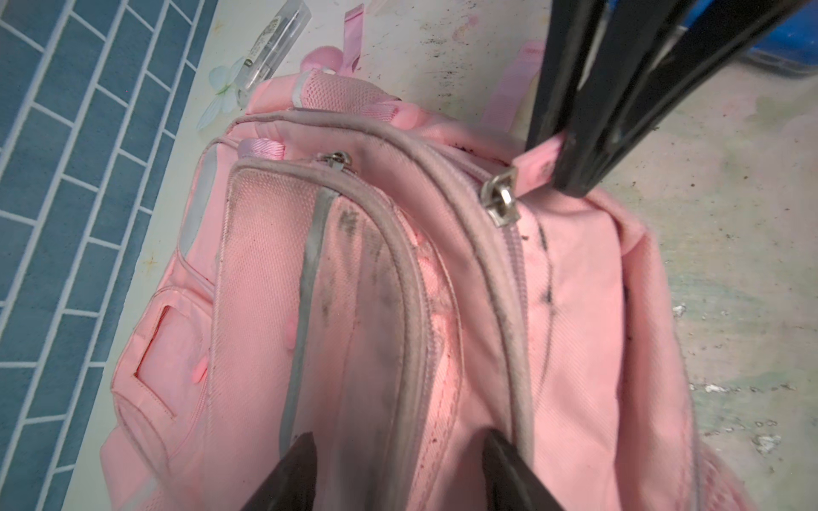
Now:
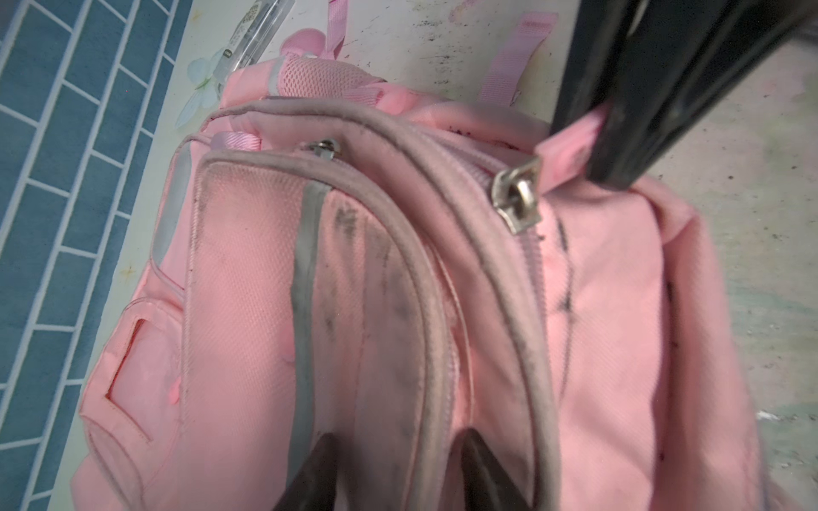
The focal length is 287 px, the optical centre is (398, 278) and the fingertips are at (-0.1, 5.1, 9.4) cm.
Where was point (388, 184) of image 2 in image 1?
[398, 188]
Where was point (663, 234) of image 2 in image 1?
[622, 245]
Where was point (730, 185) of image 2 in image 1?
[692, 192]
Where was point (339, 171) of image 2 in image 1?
[346, 181]
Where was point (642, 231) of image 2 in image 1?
[605, 241]
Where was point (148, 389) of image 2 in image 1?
[173, 369]
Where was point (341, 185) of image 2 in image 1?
[346, 192]
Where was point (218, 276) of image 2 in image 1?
[244, 265]
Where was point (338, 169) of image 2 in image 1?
[345, 178]
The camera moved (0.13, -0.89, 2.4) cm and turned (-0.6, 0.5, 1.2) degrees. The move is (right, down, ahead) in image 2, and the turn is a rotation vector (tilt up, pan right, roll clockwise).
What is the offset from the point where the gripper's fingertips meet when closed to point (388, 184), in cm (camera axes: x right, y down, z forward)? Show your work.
Same point in image 1: (398, 188)
Lens distortion: small
With the camera's turn undone = (398, 188) rotated by (0.6, -0.5, -1.2) degrees = (394, 185)
Disparity in x = 394 - 388 = 6 px, too small to triangulate
Estimated depth ~ 7.8 cm
Right of the camera ~ -0.3 cm
Down from the camera ~ -2.4 cm
Offset = (right, down, depth) - fingertips = (-0.3, -2.4, 7.8) - (-0.1, 5.1, 9.4) = (-0.2, -7.5, -1.6) cm
Between the fingers? no
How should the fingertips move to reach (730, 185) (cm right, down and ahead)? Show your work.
Same point in image 1: (692, 192)
Lens distortion: small
With the camera's turn undone = (692, 192) rotated by (0.6, -0.5, -1.2) degrees = (686, 183)
Disparity in x = 686 - 730 = -44 px
Pixels from centre = 686 - 398 = 288 px
Depth = (focal length * move right - pixels from centre * move ahead) / disparity = (287 * 0.13 - 288 * 2.4) / (-44) = (37.31 - 691.2) / (-44) = -653.89 / (-44) = 14.9 cm
Right of the camera ~ 17.3 cm
Down from the camera ~ -4.6 cm
Offset = (right, down, depth) - fingertips = (17.3, -4.6, 14.9) - (-0.1, 5.1, 9.4) = (17.4, -9.7, 5.5) cm
Between the fingers? no
